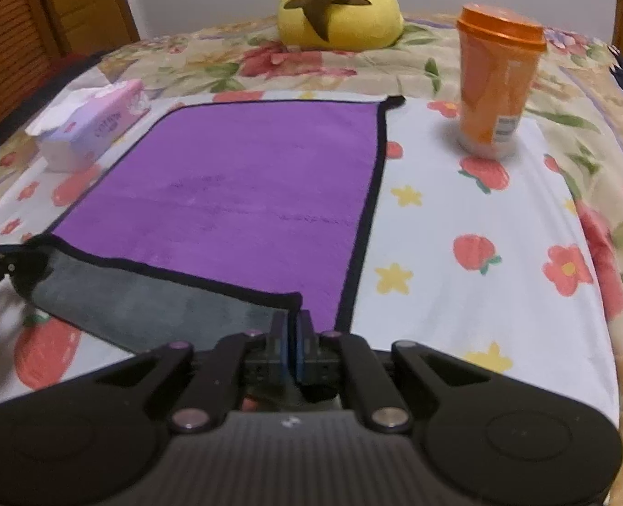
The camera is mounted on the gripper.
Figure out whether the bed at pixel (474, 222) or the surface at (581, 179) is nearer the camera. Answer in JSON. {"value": "bed at pixel (474, 222)"}
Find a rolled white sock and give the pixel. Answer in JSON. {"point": null}
